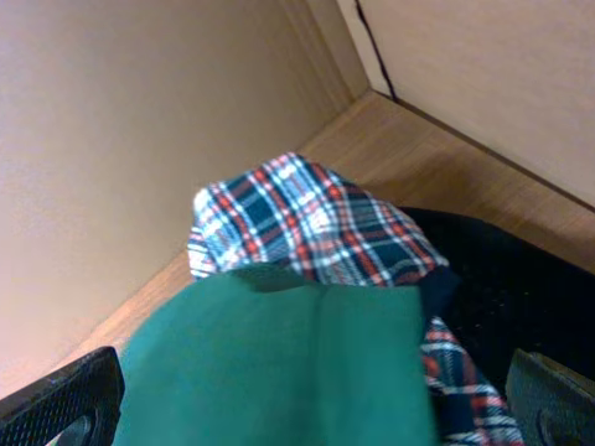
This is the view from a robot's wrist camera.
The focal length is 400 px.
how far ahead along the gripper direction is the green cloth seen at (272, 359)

Roughly 4.5 cm.

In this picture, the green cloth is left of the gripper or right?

Left.

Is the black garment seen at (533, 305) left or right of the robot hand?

Right.

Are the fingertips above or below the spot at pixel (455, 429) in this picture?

Above.

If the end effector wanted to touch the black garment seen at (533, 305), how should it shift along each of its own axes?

Right by 13.8 cm / down by 8.9 cm / forward by 14.8 cm.

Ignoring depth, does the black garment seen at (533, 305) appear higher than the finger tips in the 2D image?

Yes.

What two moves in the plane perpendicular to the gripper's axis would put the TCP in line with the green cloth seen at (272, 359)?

Left by 2.0 cm / down by 4.0 cm.

